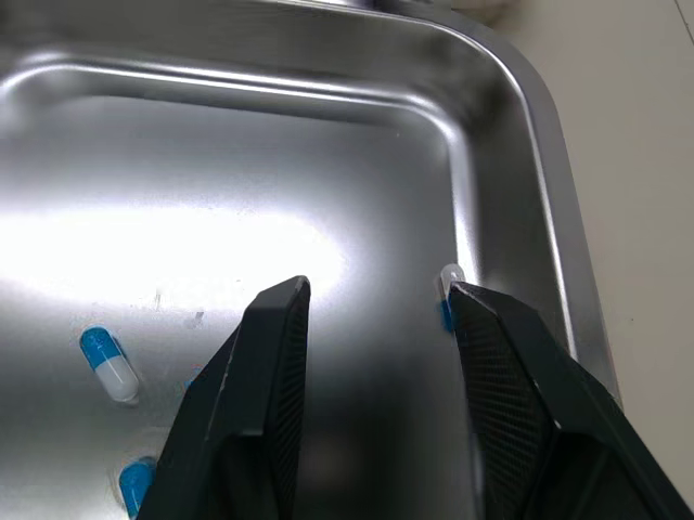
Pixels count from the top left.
When you look at this photo, can you tell me which of the two, the spot at (x=66, y=95) or the spot at (x=510, y=309), is positioned farther away from the camera that took it?
spot at (x=66, y=95)
In this image, which is closer: the spot at (x=470, y=114) or the spot at (x=348, y=268)?
spot at (x=348, y=268)
Depth of the spot at (x=264, y=169) from the viewer in centimeters?
14.3
dist the spot at (x=49, y=80) to the spot at (x=510, y=309) in centimeters?
16.4
Tell me the distance from the viewpoint to the spot at (x=51, y=168). (Unit: centimeters)
13.2
camera to the spot at (x=49, y=80) distance pls
(Unit: centimeters)
14.4
